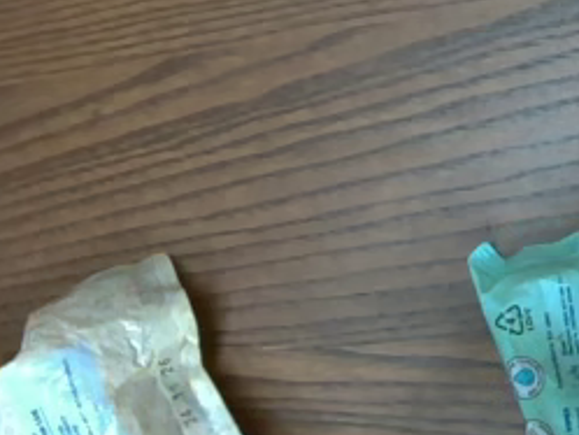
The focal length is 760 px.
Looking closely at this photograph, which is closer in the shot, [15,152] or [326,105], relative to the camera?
[326,105]

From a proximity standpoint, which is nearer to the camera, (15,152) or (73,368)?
(73,368)

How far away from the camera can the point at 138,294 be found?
289mm

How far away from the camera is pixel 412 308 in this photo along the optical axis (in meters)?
0.28

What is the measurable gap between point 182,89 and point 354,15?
3.07 inches

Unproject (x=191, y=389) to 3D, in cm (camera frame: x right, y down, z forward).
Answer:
(-3.5, 6.2, 28.3)

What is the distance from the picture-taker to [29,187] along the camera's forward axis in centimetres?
33.8

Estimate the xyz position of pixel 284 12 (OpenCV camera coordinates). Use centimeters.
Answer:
(-0.1, -8.1, 29.3)

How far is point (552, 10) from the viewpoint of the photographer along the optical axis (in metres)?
0.26

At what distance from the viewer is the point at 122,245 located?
0.32 m

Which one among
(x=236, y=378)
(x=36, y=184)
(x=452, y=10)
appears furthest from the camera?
(x=36, y=184)

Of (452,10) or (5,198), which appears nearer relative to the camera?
(452,10)

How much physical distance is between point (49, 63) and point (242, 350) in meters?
0.15

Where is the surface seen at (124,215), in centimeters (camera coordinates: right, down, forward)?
(-6.8, -0.2, 32.0)

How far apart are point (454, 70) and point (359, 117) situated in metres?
0.04

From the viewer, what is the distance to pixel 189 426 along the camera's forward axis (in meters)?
0.28

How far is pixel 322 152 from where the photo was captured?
0.944 feet

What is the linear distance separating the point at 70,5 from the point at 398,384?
0.21 m

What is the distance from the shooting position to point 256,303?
298mm

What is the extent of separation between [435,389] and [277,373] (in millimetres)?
61

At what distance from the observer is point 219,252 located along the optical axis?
0.30 m

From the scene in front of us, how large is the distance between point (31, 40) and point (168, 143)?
86mm

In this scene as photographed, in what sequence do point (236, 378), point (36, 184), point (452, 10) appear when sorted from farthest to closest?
point (36, 184)
point (236, 378)
point (452, 10)
